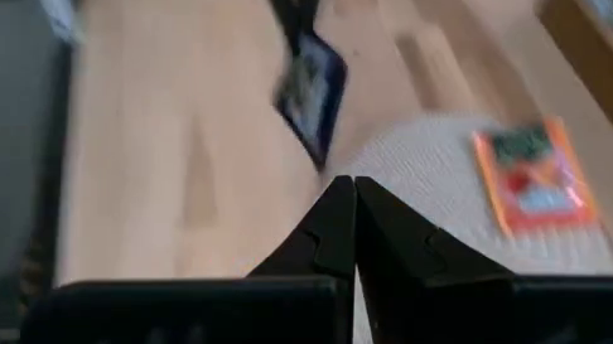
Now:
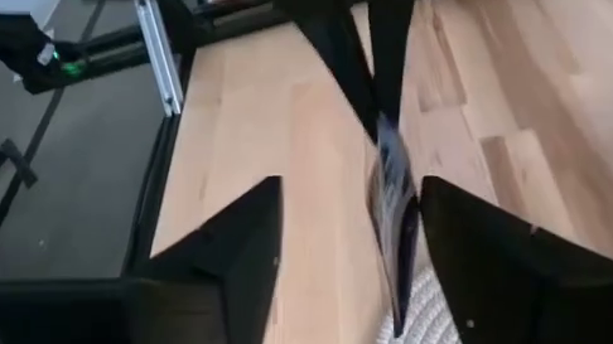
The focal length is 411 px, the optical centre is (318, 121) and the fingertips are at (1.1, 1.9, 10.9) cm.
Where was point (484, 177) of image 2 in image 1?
[401, 67]
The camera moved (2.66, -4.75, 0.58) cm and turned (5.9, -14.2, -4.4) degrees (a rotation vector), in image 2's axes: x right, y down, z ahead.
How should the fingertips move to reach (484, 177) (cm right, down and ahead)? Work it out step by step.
Same point in image 1: (401, 67)
Lens distortion: small
Without the rotation = (401, 67) rotated by (-5.9, 14.2, 4.4) degrees = (517, 118)
Shift in y = 118 - 177 = -59 px
Pixels from centre = 118 - 121 = -3 px
Depth = (focal length × move down - pixels from centre × move ahead) / shift = (411 × (-4.75) - (-3) × 0.58) / (-59) = (-1952.25 - (-1.74)) / (-59) = -1950.51 / (-59) = 33.1 cm
Right of the camera = (x - centre x) × depth / focal length = (484 - 318) × 33.1 / 411 = 13.4 cm
Down from the camera = (y - centre y) × depth / focal length = (177 - 121) × 33.1 / 411 = 4.5 cm
Offset = (right, down, depth) - fingertips = (13.4, 4.5, 33.1) - (1.1, 1.9, 10.9) = (12.3, 2.6, 22.2) cm
Between the fingers? no
